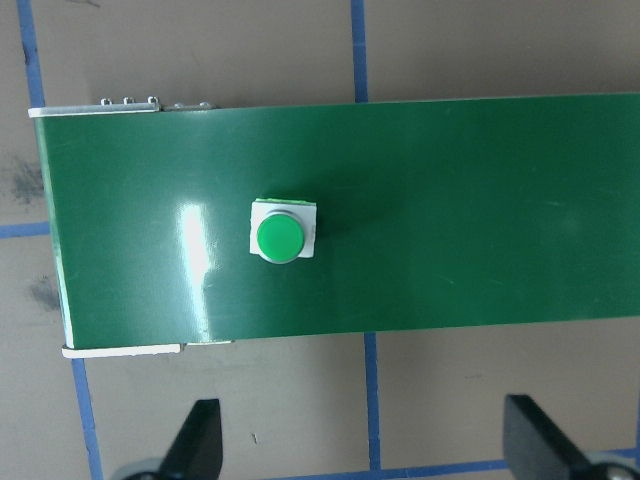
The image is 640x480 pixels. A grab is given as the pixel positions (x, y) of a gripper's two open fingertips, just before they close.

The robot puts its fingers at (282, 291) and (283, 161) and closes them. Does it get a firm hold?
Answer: Yes

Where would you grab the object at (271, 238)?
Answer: [[235, 226], [332, 229]]

